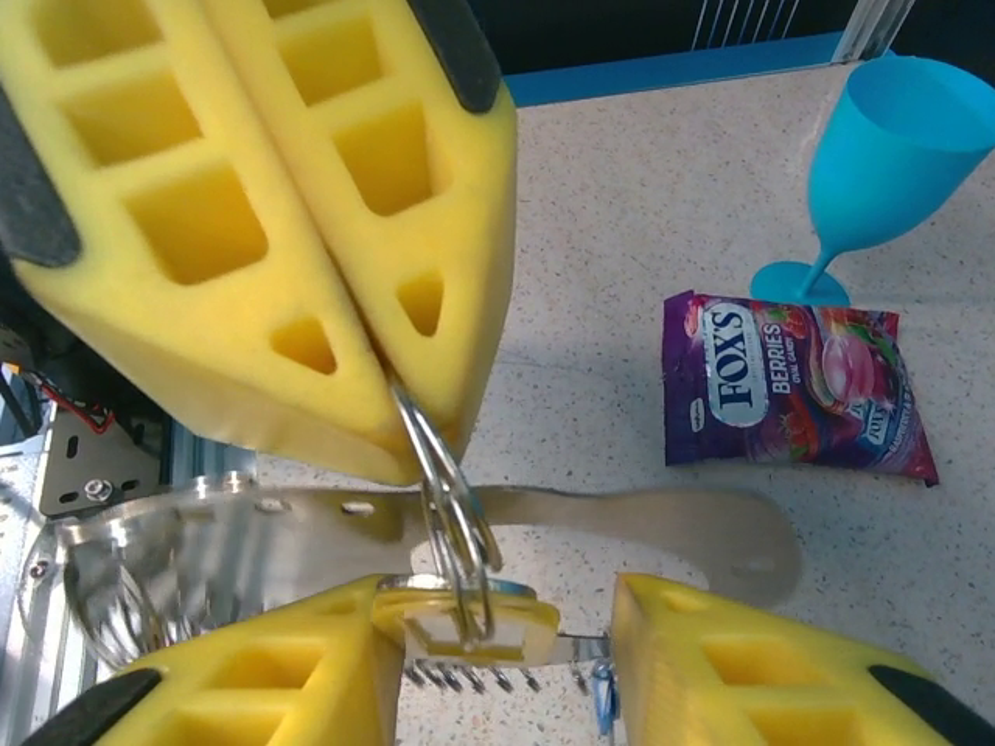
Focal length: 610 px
| the candy packet offset from gripper (L/R) | Right: 16.8 centimeters. |
